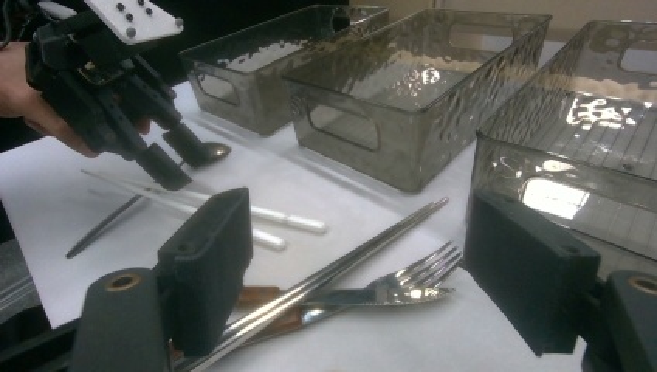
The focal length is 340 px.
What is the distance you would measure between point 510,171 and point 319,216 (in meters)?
0.142

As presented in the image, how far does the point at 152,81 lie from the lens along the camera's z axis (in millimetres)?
289

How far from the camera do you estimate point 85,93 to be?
230 millimetres

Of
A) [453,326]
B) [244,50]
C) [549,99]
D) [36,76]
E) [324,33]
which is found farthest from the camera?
[324,33]

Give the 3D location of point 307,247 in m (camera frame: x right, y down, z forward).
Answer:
(-0.015, 0.045, 0.251)

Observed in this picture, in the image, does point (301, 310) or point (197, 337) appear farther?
point (301, 310)

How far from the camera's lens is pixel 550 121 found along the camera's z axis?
332 mm

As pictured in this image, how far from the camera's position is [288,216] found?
0.908 ft

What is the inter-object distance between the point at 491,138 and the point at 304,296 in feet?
0.480

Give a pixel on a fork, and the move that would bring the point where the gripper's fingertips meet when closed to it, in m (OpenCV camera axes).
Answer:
(411, 282), offset (0.044, 0.055, 0.102)

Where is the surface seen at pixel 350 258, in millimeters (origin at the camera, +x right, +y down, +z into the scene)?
(16, 49, 230)

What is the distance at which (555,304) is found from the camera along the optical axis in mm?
64

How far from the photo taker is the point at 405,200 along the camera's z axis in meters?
0.276

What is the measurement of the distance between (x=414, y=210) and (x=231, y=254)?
0.207 metres

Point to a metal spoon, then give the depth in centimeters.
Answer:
(206, 154), 31.1 centimeters

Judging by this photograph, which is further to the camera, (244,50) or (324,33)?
(324,33)

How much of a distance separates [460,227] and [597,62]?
0.262 meters

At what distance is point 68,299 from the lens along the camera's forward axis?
24.0 cm

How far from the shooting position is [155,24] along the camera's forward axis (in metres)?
0.237
